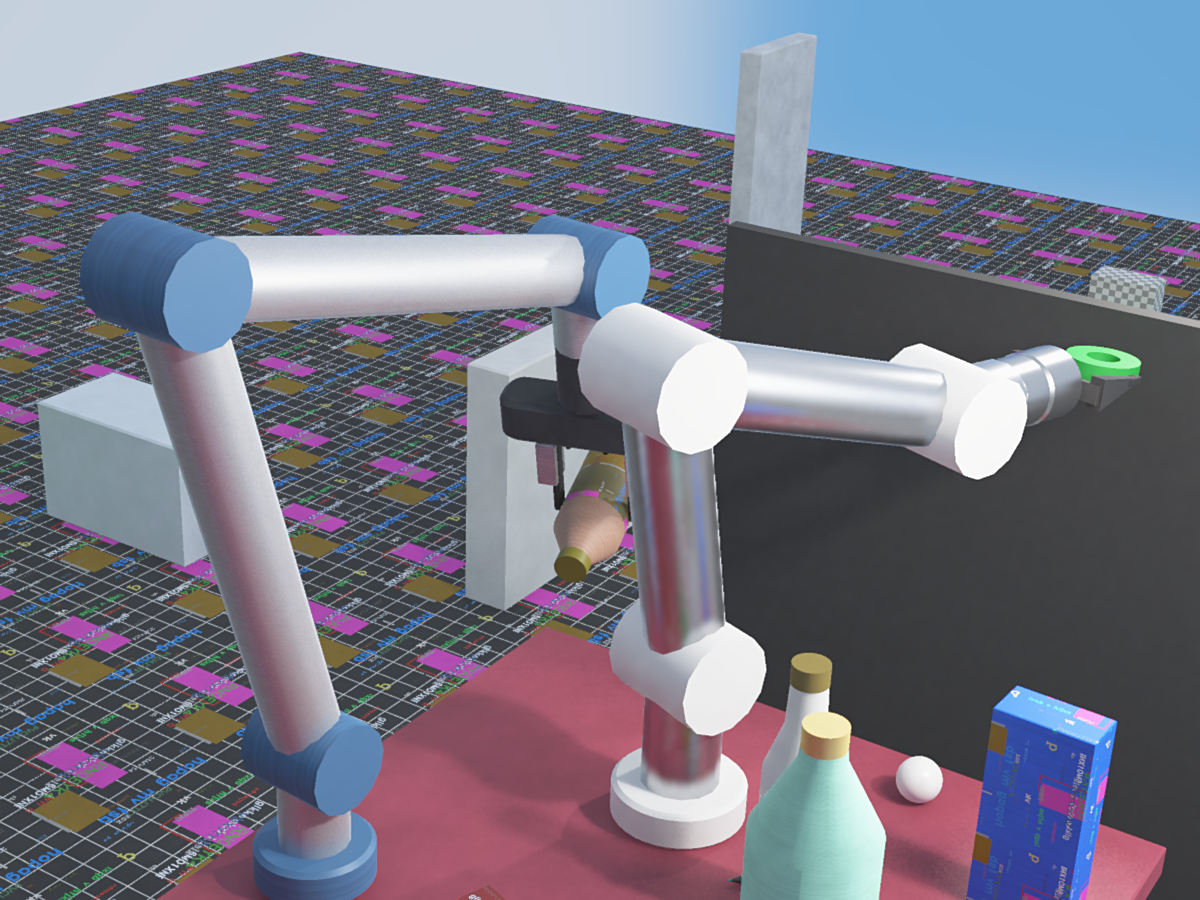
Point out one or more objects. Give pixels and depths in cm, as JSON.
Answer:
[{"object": "bottle", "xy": [591, 516], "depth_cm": 163.8}, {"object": "ball", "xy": [919, 779], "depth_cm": 160.0}]

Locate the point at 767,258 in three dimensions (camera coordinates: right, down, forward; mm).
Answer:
(180, -206, 2010)

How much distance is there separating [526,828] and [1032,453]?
68.8 cm

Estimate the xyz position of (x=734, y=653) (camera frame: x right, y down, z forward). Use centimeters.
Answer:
(10.8, 16.3, 149.5)

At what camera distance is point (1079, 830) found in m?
1.413

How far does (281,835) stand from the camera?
4.806ft

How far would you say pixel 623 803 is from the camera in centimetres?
155.4

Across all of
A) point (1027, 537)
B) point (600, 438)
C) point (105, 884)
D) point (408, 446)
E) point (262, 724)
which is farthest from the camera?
point (408, 446)

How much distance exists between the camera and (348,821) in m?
1.473

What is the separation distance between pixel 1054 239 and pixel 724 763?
424.4 centimetres

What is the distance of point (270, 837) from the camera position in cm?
148.3

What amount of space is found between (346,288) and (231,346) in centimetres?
9.7

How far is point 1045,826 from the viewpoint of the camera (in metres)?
1.430

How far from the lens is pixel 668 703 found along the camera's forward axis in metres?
1.498

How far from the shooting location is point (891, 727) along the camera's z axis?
2120mm

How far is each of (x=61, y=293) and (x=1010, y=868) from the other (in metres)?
3.820

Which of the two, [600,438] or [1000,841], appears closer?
[1000,841]

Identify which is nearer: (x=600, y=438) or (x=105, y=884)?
(x=600, y=438)
